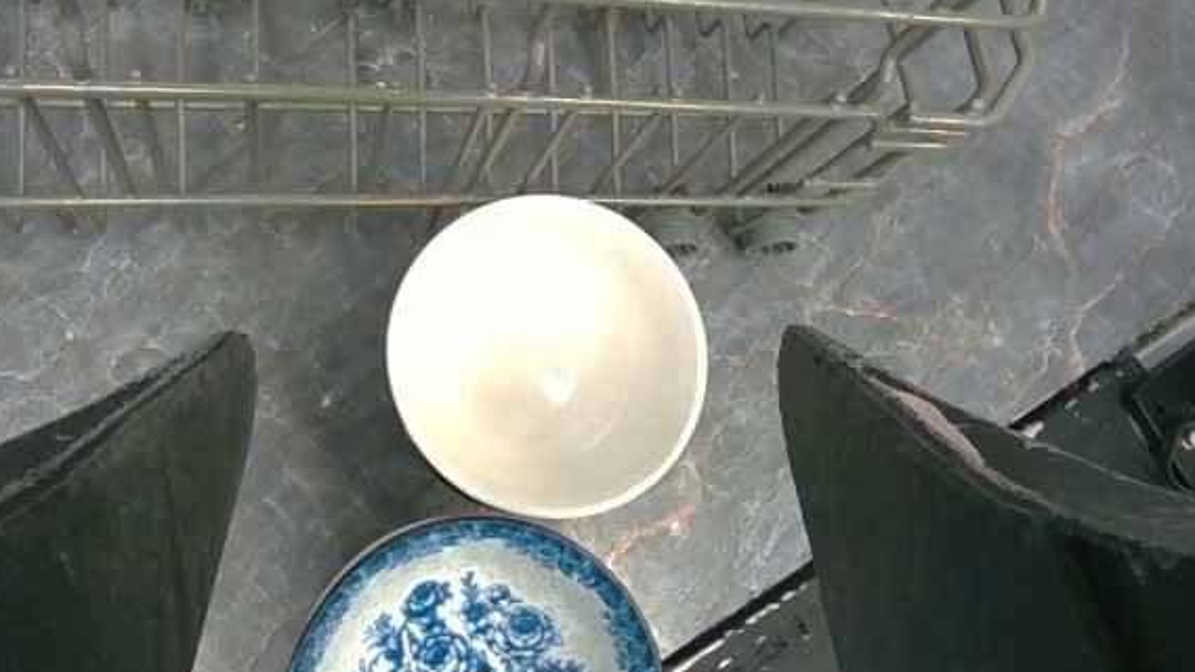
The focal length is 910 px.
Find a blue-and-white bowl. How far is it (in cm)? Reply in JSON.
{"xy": [475, 637], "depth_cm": 31.9}
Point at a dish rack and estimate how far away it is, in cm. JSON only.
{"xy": [160, 11], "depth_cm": 42.1}
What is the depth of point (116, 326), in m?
0.373
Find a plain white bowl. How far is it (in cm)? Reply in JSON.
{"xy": [544, 328], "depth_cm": 36.4}
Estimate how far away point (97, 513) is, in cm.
9.4
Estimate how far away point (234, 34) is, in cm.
42.6
